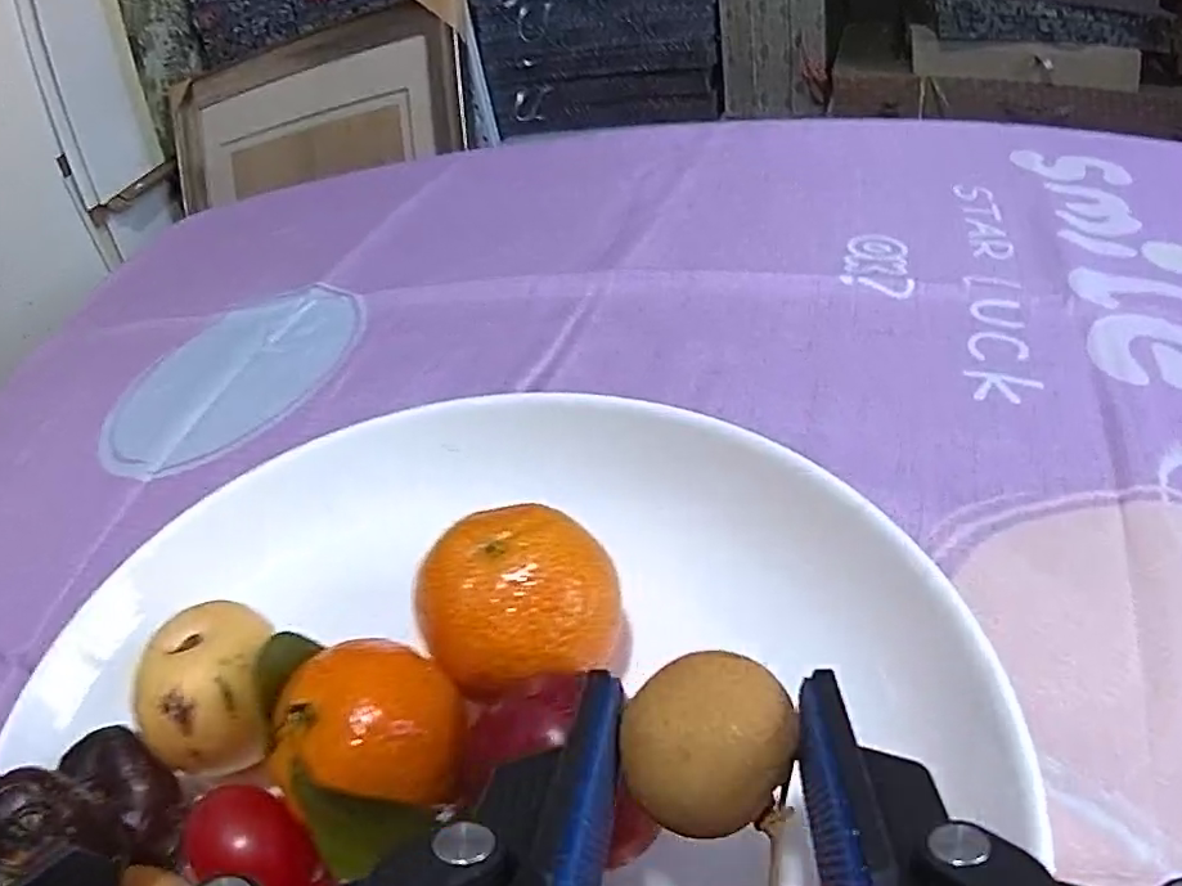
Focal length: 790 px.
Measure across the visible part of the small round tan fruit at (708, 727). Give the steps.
True size ≈ 2.9 cm
Edges: (708, 651), (708, 839)
Size in pixels = 839 - 651 = 188 px
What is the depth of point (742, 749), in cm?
11.0
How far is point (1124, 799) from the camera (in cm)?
15.7
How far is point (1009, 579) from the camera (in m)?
0.207
